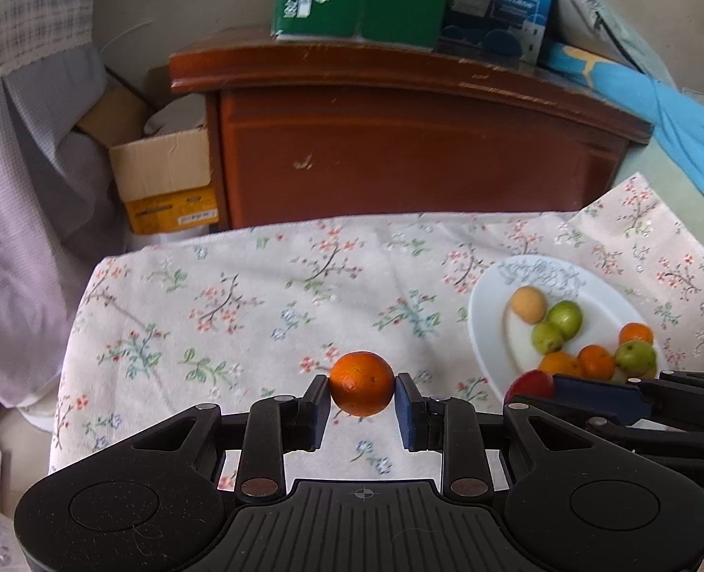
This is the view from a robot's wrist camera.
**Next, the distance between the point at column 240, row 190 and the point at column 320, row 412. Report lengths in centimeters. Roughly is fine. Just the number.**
22

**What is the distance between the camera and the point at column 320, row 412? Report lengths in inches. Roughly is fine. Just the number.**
4

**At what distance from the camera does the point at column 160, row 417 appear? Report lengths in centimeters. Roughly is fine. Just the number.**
19

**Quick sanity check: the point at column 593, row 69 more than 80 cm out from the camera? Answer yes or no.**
No

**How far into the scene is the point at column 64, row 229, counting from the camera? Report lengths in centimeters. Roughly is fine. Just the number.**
32

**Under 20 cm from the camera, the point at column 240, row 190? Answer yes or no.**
No

